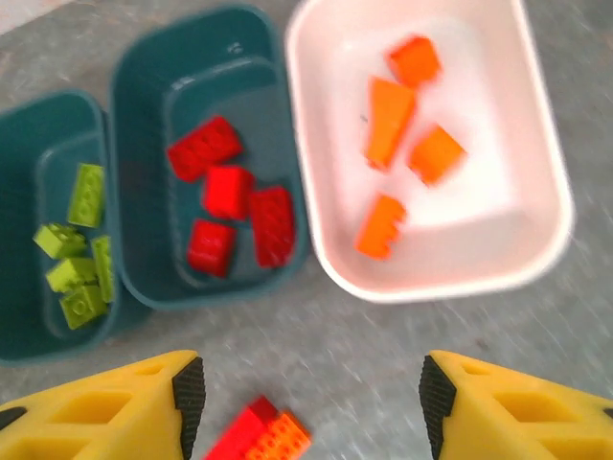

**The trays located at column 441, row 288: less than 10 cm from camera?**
no

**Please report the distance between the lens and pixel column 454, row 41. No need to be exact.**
31 cm

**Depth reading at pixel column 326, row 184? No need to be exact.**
30 cm

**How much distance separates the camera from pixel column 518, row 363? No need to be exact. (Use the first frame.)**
28 cm

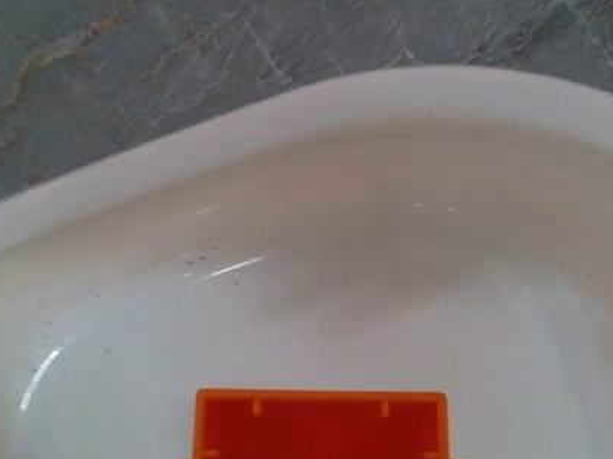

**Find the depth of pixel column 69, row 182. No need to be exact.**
14 cm

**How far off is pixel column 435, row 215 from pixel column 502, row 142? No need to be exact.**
2 cm

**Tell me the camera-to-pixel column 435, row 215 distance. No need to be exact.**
12 cm

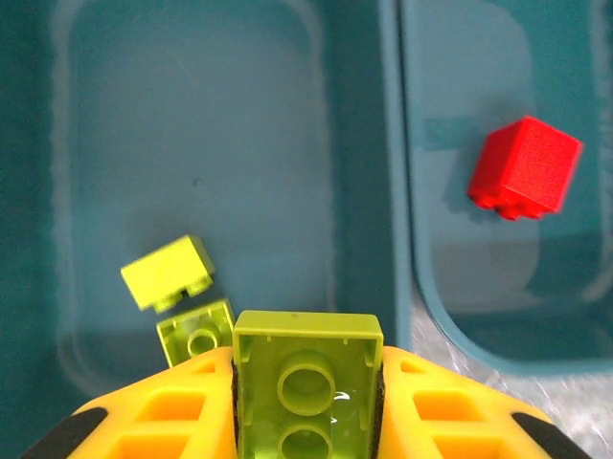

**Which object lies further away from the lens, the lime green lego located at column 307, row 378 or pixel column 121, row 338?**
pixel column 121, row 338

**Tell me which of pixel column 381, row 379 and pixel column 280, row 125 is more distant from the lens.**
pixel column 280, row 125

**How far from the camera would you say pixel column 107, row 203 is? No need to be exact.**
19 cm

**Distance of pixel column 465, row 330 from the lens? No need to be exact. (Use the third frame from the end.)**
29 cm

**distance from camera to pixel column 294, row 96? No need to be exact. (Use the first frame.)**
28 cm

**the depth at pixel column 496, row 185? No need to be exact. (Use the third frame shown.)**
19 cm

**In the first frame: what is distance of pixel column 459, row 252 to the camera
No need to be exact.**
29 cm

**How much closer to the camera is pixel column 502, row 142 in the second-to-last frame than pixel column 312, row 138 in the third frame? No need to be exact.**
8 cm

